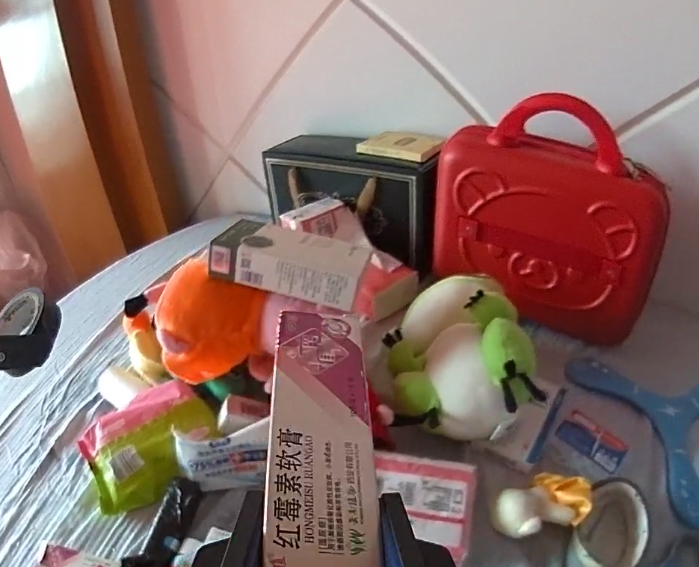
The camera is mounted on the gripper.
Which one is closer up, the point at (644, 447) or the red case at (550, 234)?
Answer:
point at (644, 447)
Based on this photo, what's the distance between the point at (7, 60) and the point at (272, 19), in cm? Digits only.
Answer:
69.9
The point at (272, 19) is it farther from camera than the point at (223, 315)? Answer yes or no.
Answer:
yes
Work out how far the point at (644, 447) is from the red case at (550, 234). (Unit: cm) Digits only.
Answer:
26.7
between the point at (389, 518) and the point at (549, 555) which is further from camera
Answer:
point at (549, 555)
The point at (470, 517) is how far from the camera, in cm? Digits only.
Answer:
33.3
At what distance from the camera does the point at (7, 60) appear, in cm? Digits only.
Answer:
80.8
